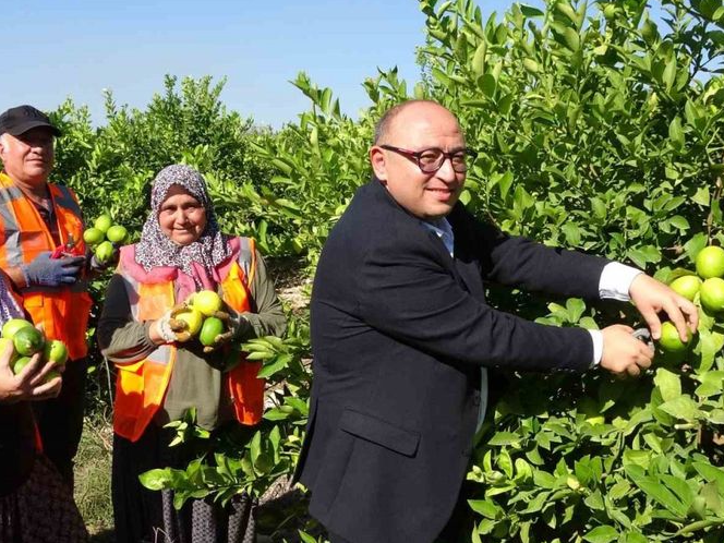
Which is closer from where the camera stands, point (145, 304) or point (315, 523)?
point (315, 523)

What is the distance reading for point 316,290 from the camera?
2076mm

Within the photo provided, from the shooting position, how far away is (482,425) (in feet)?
6.69

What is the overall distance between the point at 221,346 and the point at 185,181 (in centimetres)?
71

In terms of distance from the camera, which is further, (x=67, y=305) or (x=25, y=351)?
(x=67, y=305)

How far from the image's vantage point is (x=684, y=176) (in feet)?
6.35

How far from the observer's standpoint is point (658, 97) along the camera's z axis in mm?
2048

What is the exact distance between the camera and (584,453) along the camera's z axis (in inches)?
79.8

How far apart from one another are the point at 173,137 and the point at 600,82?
581cm

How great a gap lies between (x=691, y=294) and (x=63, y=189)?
3176 millimetres

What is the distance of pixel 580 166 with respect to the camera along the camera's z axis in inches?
81.9

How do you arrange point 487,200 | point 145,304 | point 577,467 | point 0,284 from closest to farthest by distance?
1. point 577,467
2. point 487,200
3. point 0,284
4. point 145,304

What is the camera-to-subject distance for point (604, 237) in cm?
209

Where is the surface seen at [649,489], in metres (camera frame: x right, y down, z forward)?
(0.55, 0.41, 1.51)

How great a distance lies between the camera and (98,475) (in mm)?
4841

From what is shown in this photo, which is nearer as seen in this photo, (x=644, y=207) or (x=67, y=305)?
(x=644, y=207)

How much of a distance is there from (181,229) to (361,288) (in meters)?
1.63

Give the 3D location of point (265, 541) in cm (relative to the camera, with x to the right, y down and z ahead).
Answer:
(-51, 141, 410)

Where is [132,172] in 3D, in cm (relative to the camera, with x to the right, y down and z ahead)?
(-188, -81, 640)

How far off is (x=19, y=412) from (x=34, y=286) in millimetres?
1151

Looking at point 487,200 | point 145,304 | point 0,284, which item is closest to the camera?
point 487,200

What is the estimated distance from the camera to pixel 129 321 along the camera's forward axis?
3254 millimetres

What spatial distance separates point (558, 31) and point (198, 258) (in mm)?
1837
